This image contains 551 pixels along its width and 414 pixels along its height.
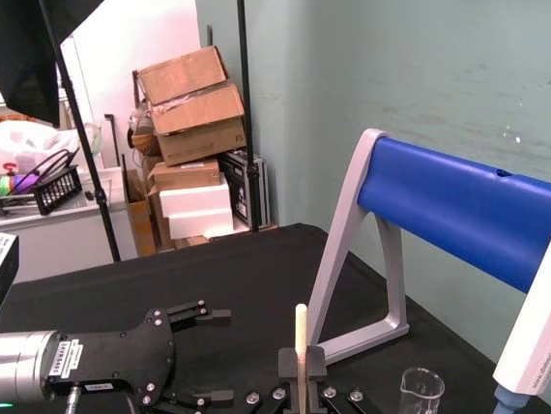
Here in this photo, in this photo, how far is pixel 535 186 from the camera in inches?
9.43

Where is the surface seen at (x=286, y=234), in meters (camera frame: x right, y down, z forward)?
(0.023, 0.056, 0.771)

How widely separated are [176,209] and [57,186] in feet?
1.922

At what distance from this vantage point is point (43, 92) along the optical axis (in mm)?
1003

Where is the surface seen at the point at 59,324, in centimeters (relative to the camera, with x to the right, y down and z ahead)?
(-31.0, 16.9, 53.9)

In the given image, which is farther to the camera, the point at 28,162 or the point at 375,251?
the point at 28,162

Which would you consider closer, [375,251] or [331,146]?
[375,251]

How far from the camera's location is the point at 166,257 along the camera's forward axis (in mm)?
703

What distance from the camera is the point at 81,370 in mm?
303

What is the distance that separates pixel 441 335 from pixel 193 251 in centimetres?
44.8

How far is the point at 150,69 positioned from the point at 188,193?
541 mm

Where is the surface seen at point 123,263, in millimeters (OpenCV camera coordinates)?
(-275, 102, 684)

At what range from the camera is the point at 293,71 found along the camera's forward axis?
1.352 metres

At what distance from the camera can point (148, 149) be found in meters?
2.049

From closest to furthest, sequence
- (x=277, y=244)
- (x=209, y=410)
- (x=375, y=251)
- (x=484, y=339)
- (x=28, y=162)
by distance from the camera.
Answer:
(x=209, y=410), (x=277, y=244), (x=484, y=339), (x=375, y=251), (x=28, y=162)

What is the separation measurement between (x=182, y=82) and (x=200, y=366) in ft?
4.680

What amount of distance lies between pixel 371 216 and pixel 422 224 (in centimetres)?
79.4

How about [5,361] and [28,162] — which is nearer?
[5,361]

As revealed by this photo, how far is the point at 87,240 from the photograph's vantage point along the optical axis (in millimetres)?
1145

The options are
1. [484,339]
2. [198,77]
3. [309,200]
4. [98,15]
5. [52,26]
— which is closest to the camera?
[484,339]

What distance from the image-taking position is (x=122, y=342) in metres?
0.324

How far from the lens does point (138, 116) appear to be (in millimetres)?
1908

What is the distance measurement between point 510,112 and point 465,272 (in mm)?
341
